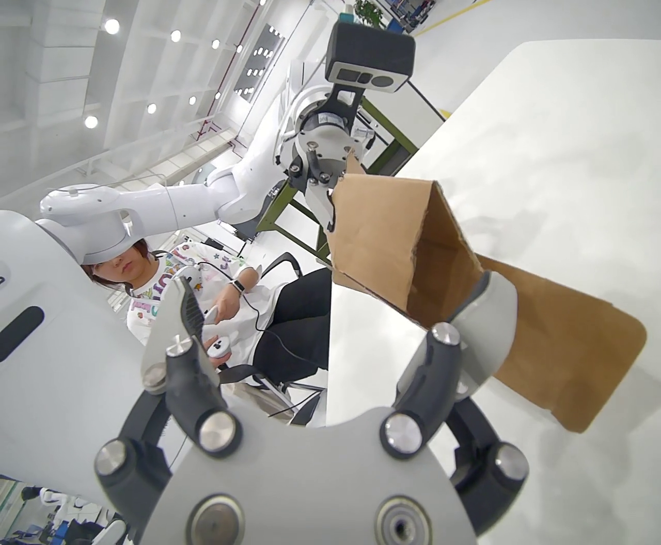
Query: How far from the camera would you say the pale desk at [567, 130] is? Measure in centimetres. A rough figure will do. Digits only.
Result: 26
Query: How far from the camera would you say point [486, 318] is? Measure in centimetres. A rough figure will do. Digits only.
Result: 8
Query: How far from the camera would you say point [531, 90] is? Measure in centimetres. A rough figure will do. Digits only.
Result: 34
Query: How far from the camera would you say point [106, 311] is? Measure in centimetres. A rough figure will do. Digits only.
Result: 35
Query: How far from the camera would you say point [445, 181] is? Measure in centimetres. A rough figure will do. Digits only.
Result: 42
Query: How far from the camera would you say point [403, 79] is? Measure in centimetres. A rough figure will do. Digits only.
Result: 19
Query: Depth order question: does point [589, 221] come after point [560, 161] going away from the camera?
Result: nope
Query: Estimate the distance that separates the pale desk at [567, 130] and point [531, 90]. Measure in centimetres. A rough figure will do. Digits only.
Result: 13
